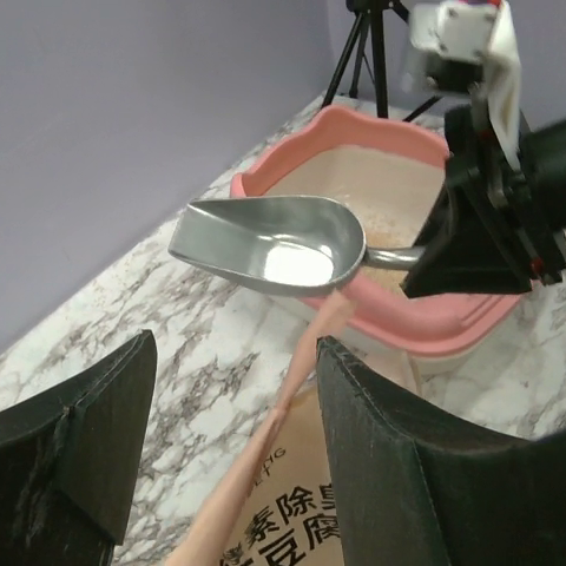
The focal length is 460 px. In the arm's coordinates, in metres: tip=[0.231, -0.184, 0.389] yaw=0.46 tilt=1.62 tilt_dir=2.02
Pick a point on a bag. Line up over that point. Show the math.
Bag: pixel (270, 515)
Going straight down, the gripper lands at: (312, 520)
Gap right in the image ~ -0.022 m
Gap up in the image ~ 0.000 m
Image right, in the arm's axes = (cos(yaw), sin(yaw)) = (cos(0.46), sin(0.46)) = (0.896, 0.444)
Image up, in the arm's axes = (-sin(yaw), cos(yaw)) = (-0.444, 0.896)
Move = gap right * image right + gap up * image up = -0.022 * (0.896, 0.444) + 0.000 * (-0.444, 0.896) = (-0.020, -0.010) m
New position = tip + move = (0.231, -0.184) + (-0.020, -0.010) = (0.211, -0.194) m
Distance to move = sqrt((-0.020)**2 + (-0.010)**2) = 0.022 m
Lined up to begin with (within 0.02 m)? 0.022 >= 0.02, so no
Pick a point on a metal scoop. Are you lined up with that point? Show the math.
Metal scoop: pixel (283, 247)
Going straight down, the gripper lands at: (312, 520)
Gap right in the image ~ 0.002 m
Gap up in the image ~ 0.182 m
Image right, in the arm's axes = (cos(yaw), sin(yaw)) = (cos(0.46), sin(0.46)) = (0.896, 0.444)
Image up, in the arm's axes = (-sin(yaw), cos(yaw)) = (-0.444, 0.896)
Move = gap right * image right + gap up * image up = 0.002 * (0.896, 0.444) + 0.182 * (-0.444, 0.896) = (-0.079, 0.164) m
New position = tip + move = (0.231, -0.184) + (-0.079, 0.164) = (0.152, -0.020) m
Distance to move = sqrt((-0.079)**2 + 0.164**2) = 0.182 m
Lined up (within 0.02 m)? 0.182 >= 0.02, so no
